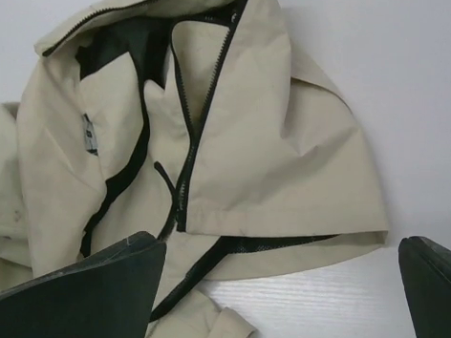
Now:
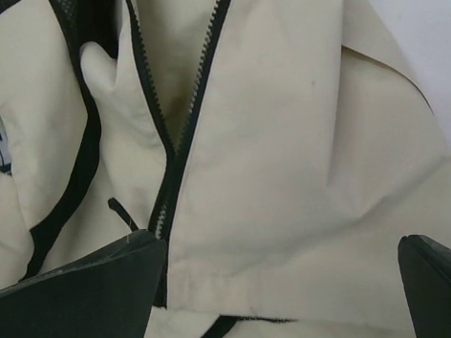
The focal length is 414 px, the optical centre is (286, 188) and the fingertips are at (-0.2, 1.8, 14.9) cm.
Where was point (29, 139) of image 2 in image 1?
[110, 130]
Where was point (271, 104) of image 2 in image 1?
[250, 99]
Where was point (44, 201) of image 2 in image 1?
[116, 164]
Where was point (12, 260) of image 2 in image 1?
[95, 195]
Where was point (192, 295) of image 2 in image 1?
[202, 222]
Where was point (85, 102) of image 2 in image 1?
[142, 113]
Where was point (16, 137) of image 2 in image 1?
[102, 130]
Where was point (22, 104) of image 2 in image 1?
[108, 111]
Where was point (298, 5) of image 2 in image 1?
[266, 52]
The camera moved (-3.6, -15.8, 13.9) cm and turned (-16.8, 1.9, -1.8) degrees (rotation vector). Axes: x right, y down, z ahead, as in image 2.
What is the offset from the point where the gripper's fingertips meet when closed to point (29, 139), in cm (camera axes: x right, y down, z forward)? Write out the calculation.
In image 1: (110, 130)
Lens distortion: small
Corrected for the turn = (110, 130) rotated by (16.8, -1.9, 1.8) degrees = (80, -12)
Parallax in y = -12 - 139 = -151 px
Pixels from centre = -12 - 188 = -200 px
Depth = (focal length * move down - pixels from centre * move ahead) / parallax = (414 * (-15.8) - (-200) * 13.9) / (-151) = (-6541.2 - (-2780)) / (-151) = -3761.2 / (-151) = 24.9 cm
Right of the camera: about -15.7 cm
Down from the camera: about -2.9 cm
From the fingertips = (right, down, depth) - fingertips = (-15.7, -2.9, 24.9) - (-0.2, 1.8, 14.9) = (-15.5, -4.7, 10.0) cm
Between the fingers? no
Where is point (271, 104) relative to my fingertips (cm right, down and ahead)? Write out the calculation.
In image 1: (250, 99)
Lens distortion: small
Corrected for the turn = (250, 99) rotated by (16.8, -1.9, 1.8) degrees = (236, -43)
Parallax in y = -43 - 104 = -147 px
Pixels from centre = -43 - 188 = -231 px
Depth = (focal length * move down - pixels from centre * move ahead) / parallax = (414 * (-15.8) - (-231) * 13.9) / (-147) = (-6541.2 - (-3210.9)) / (-147) = -3330.3 / (-147) = 22.7 cm
Right of the camera = (x - centre x) * depth / focal length = (271 - 286) * 22.7 / 414 = -0.8 cm
Down from the camera = (y - centre y) * depth / focal length = (104 - 188) * 22.7 / 414 = -4.6 cm
From the fingertips = (right, down, depth) - fingertips = (-0.8, -4.6, 22.7) - (-0.2, 1.8, 14.9) = (-0.6, -6.4, 7.8) cm
Between the fingers? no
